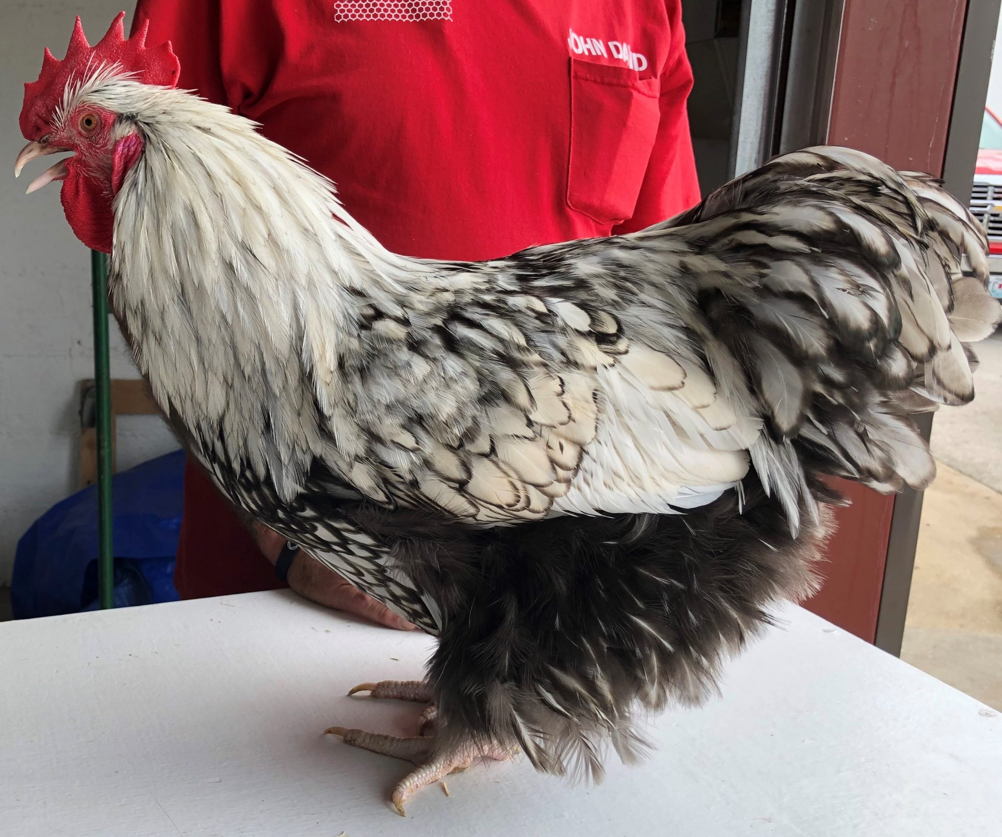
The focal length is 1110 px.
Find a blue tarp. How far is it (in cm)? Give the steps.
Pixel: (75, 544)
Edges: (11, 602), (181, 494)
Size in the image = √((181 − 11)² + (602 − 494)²) = 201 px
True size ≈ 29.9 cm
Depth = focal length × true size / size in the image = 1110 × 29.9 / 201 = 165.1 cm
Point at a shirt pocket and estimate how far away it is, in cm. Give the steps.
Pixel: (609, 139)
Edges: (603, 221), (615, 67)
Size in the image = √((615 − 603)² + (221 − 67)²) = 154 px
True size ≈ 14.9 cm
Depth = focal length × true size / size in the image = 1110 × 14.9 / 154 = 107.4 cm
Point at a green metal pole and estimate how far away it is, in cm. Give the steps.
Pixel: (102, 424)
Edges: (99, 253), (105, 604)
Size in the image = √((105 − 99)² + (604 − 253)²) = 351 px
True size ≈ 42.3 cm
Depth = focal length × true size / size in the image = 1110 × 42.3 / 351 = 133.8 cm
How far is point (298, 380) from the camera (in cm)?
76.8
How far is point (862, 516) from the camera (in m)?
1.425
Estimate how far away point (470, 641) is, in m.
0.792
